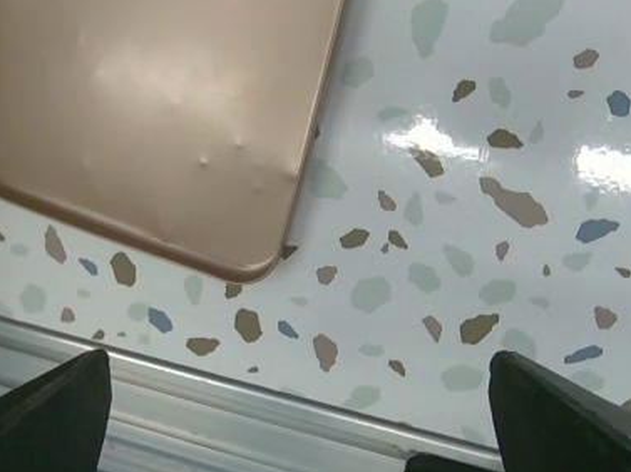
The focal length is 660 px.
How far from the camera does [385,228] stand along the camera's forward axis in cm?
28.7

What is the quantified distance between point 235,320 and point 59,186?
10.9 cm

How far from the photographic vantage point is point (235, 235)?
1.006 ft

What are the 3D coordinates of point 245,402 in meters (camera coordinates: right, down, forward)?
(-0.037, 0.088, 0.343)

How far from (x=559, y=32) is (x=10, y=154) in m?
0.25

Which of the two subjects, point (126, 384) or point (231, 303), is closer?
point (231, 303)

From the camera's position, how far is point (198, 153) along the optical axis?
0.974ft

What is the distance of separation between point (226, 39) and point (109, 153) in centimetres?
8.1

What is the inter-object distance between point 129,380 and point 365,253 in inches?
6.29

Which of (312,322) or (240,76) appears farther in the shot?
(312,322)

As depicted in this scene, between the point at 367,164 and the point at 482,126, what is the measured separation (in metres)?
0.05

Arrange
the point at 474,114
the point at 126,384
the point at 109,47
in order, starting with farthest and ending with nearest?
the point at 126,384
the point at 109,47
the point at 474,114

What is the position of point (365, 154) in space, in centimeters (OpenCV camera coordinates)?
(2.1, -3.3, 27.8)

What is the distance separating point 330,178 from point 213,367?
12.4 centimetres

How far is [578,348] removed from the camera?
0.28 m

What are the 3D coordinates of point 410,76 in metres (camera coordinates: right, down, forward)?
(0.037, -0.062, 0.262)

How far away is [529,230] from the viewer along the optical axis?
0.888 ft

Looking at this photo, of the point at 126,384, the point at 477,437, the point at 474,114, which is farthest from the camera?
the point at 126,384

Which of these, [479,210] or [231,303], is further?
[231,303]

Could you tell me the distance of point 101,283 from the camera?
34.2 cm

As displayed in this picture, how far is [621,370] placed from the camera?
281mm

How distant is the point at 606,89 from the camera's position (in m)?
0.24

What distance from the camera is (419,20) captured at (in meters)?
0.25
